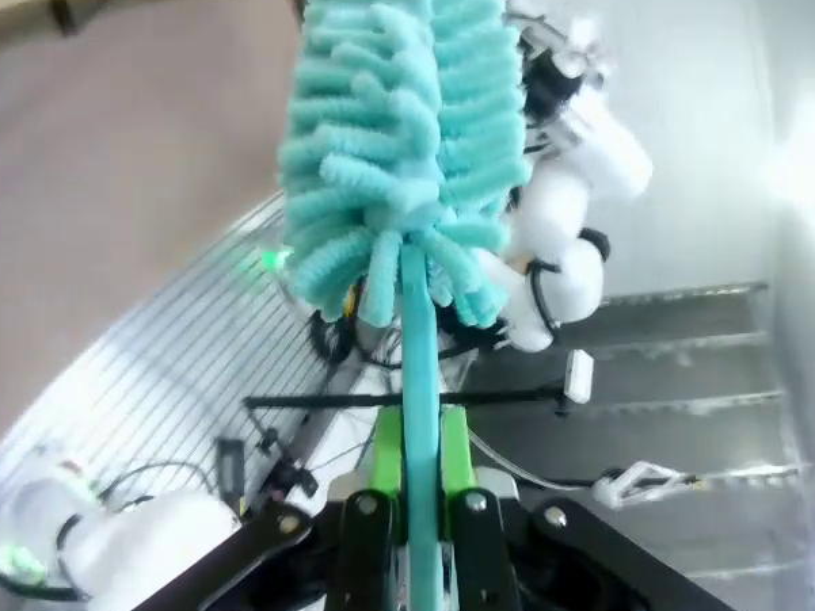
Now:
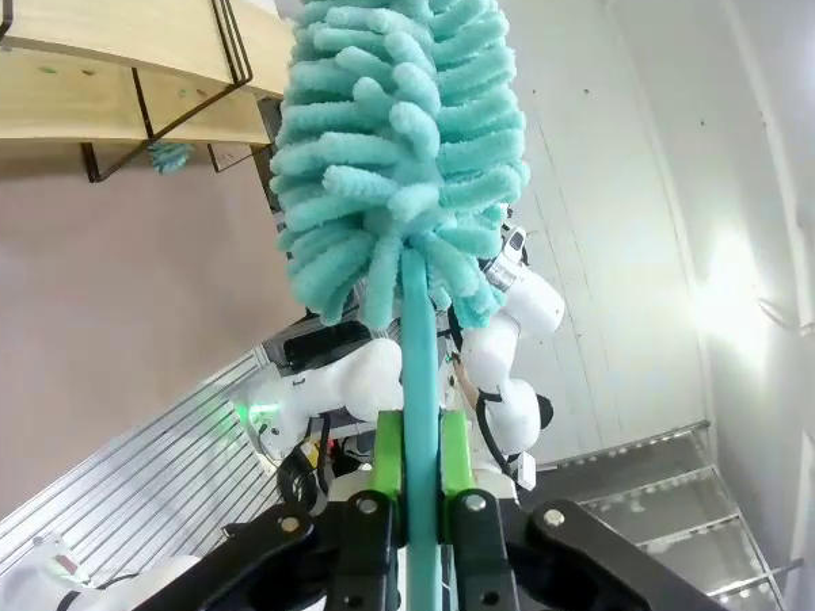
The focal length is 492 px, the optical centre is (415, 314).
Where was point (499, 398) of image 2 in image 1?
[558, 269]
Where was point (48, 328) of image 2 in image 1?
[18, 223]
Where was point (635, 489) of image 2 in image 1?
[685, 340]
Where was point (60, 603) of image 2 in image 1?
[62, 527]
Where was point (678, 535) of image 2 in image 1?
[721, 401]
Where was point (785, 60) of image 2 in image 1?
out of view
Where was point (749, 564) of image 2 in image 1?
[782, 450]
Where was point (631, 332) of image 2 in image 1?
[701, 176]
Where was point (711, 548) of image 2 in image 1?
[749, 422]
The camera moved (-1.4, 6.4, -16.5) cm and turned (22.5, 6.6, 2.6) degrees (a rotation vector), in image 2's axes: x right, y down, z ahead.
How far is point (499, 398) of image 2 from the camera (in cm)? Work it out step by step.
Match in image 1: (558, 269)
Lens distortion: small
Corrected for the turn = (558, 269) rotated by (-22.5, -6.6, -2.6) degrees = (504, 460)
Parallax in y = 460 - 398 = 62 px
Pixels from centre = 460 - 314 = 146 px
Depth = (focal length * move down - pixels from centre * move ahead) / parallax = (492 * 6.4 - 146 * (-16.5)) / 62 = (3148.8 - (-2409)) / 62 = 5557.8 / 62 = 89.6 cm
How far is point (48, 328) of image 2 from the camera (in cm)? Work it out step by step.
Match in image 1: (18, 223)
Lens distortion: too large to triangulate
Depth: about 57.4 cm
